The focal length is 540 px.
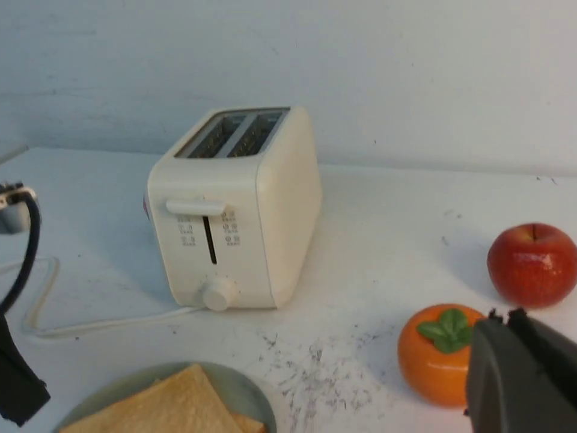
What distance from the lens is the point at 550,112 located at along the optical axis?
70.9 centimetres

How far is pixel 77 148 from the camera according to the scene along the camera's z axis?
44.84 inches

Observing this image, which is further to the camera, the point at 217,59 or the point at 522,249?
the point at 217,59

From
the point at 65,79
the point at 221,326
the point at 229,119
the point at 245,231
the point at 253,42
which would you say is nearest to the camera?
the point at 245,231

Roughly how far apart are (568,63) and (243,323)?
501 millimetres

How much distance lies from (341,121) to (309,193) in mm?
255

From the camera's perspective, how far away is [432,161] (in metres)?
0.815

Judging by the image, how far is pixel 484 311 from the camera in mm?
531

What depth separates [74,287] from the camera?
0.659m

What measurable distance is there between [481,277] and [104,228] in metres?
0.517

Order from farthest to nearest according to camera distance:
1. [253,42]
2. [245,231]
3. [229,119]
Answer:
[253,42]
[229,119]
[245,231]

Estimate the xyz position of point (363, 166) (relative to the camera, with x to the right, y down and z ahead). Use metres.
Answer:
(0.120, -0.079, 0.866)

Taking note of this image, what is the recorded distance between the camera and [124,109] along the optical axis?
103.0cm

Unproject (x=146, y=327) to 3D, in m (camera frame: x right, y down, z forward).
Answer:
(-0.149, 0.117, 0.572)

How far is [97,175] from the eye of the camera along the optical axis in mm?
976

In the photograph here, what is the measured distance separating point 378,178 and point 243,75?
27.4 centimetres

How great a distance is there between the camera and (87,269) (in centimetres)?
69.3

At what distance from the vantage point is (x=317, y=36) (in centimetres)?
78.9

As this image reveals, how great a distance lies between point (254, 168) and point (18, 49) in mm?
799

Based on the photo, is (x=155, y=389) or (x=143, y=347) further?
(x=143, y=347)

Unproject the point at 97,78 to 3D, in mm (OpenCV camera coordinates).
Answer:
(-352, -254, 1015)

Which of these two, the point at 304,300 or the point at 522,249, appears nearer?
the point at 522,249

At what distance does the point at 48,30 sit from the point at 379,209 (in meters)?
0.697
